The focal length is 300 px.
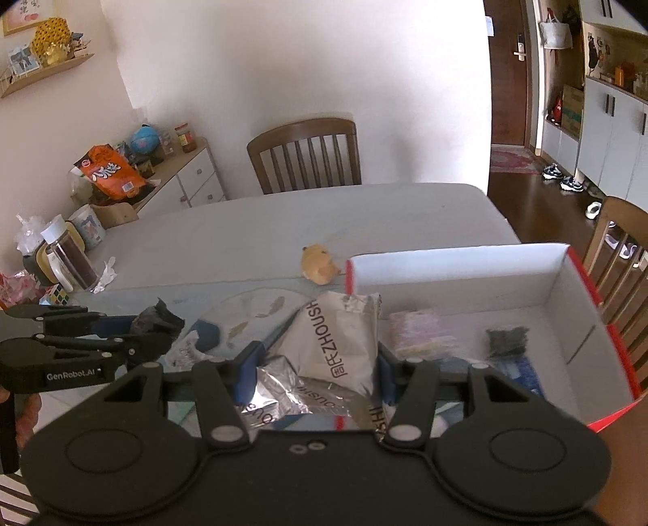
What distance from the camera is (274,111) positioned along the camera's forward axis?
3.525 feet

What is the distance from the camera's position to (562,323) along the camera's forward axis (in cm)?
26.9

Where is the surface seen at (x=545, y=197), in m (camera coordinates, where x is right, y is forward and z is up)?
(1.620, 1.634, 0.569)

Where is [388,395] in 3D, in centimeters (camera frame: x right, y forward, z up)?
(2.6, 10.1, -4.2)

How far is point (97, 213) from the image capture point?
78.3cm

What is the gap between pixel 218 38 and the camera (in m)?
0.85

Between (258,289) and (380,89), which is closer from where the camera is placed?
(258,289)

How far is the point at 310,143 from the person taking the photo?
112.4 cm

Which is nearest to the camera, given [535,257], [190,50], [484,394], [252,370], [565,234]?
[484,394]

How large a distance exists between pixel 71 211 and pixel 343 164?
107.0cm

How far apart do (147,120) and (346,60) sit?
0.93 m

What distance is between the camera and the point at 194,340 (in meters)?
0.37

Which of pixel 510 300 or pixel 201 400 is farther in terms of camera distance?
pixel 510 300

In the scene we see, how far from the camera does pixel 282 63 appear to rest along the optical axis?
925 mm

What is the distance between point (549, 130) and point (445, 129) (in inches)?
70.21

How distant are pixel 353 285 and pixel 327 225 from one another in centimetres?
26.7

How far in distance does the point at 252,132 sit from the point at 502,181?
70.63 inches

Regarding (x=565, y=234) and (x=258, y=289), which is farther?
(x=565, y=234)

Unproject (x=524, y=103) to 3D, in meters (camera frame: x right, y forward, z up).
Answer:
(1.878, 1.906, 1.576)

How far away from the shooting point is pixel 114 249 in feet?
2.26

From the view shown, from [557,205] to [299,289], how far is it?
2.08 m

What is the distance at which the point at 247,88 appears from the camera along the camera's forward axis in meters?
1.01

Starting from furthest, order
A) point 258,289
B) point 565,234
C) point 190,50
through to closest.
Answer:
1. point 565,234
2. point 190,50
3. point 258,289
